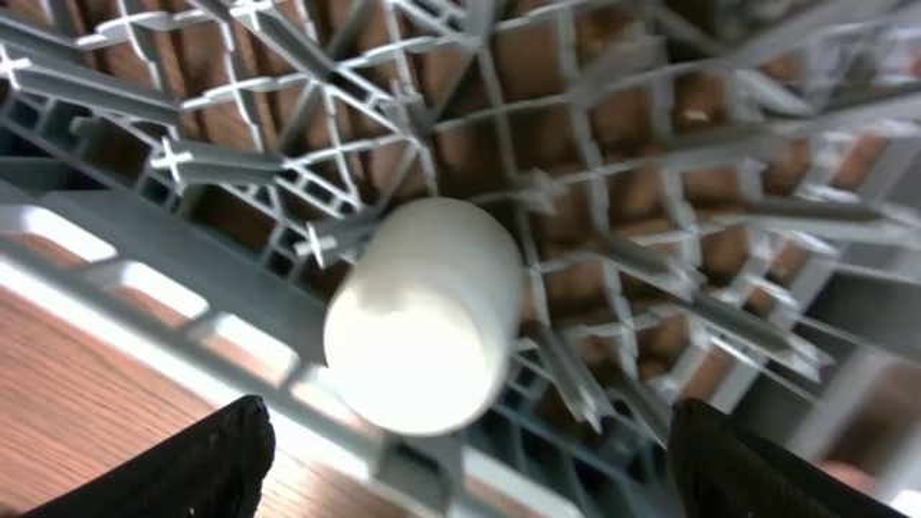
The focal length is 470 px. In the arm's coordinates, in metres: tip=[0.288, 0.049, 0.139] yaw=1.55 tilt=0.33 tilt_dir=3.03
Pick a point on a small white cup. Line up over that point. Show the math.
Small white cup: at (425, 317)
Going straight down, the gripper lands at: (455, 352)
Error right in the picture ≈ -0.009 m
Error up in the picture ≈ 0.012 m
Picture right, in the arm's axes = (cos(yaw), sin(yaw)) = (cos(1.55), sin(1.55)) = (0.021, 1.000)
Picture up, in the arm's axes = (-sin(yaw), cos(yaw)) = (-1.000, 0.021)
Move = error right · picture right + error up · picture up = -0.009 · (0.021, 1.000) + 0.012 · (-1.000, 0.021) = (-0.012, -0.009) m
Target = tip + move = (0.288, 0.049) + (-0.012, -0.009) = (0.276, 0.040) m
Distance to move = √((-0.012)² + (-0.009)²) = 0.015 m
Already lined up (within 0.02 m)? 0.015 < 0.02, so yes
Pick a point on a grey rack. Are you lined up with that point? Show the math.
Grey rack: at (677, 158)
Going straight down, the gripper lands at: (455, 352)
Error right in the picture ≈ 0.106 m
Error up in the picture ≈ 0.067 m
Picture right, in the arm's axes = (cos(yaw), sin(yaw)) = (cos(1.55), sin(1.55)) = (0.021, 1.000)
Picture up, in the arm's axes = (-sin(yaw), cos(yaw)) = (-1.000, 0.021)
Move = error right · picture right + error up · picture up = 0.106 · (0.021, 1.000) + 0.067 · (-1.000, 0.021) = (-0.065, 0.107) m
Target = tip + move = (0.288, 0.049) + (-0.065, 0.107) = (0.223, 0.156) m
Distance to move = √((-0.065)² + 0.107²) = 0.125 m
Lined up (within 0.02 m)? 0.125 ≥ 0.02, so no
